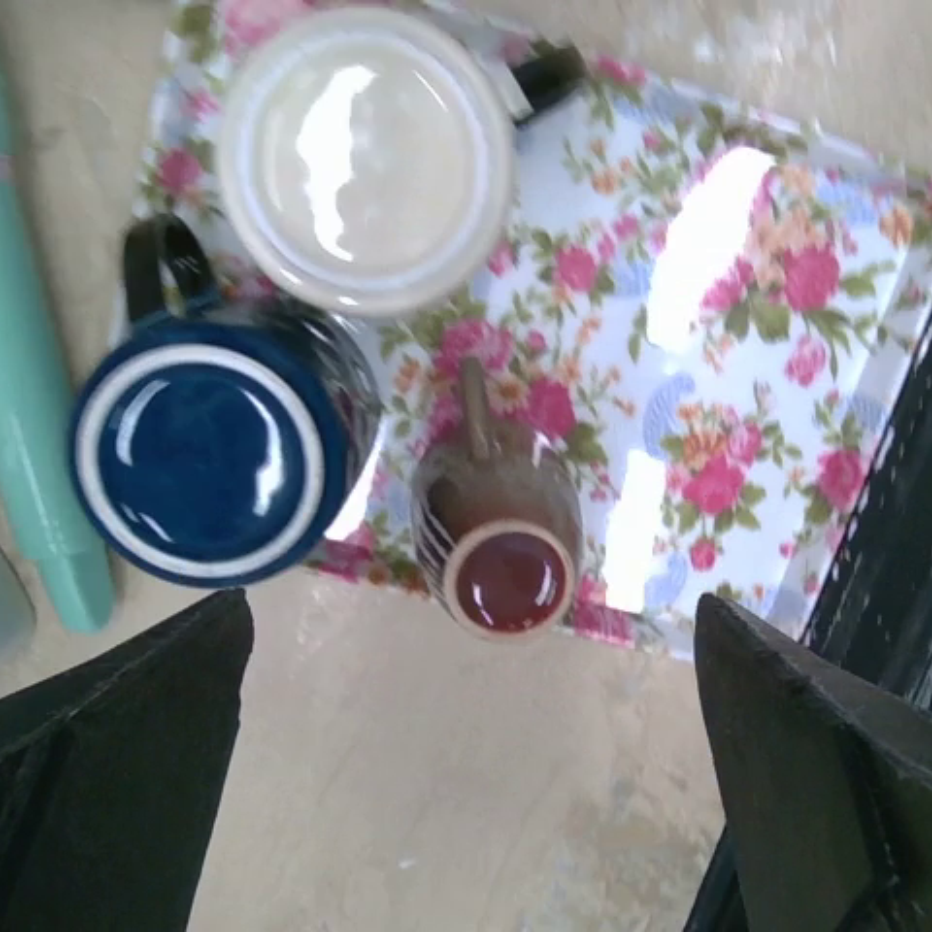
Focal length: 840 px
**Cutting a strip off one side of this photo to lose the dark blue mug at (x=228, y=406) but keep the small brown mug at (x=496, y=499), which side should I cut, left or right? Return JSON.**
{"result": "left"}

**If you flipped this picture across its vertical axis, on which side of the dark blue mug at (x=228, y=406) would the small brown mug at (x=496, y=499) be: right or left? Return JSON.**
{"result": "left"}

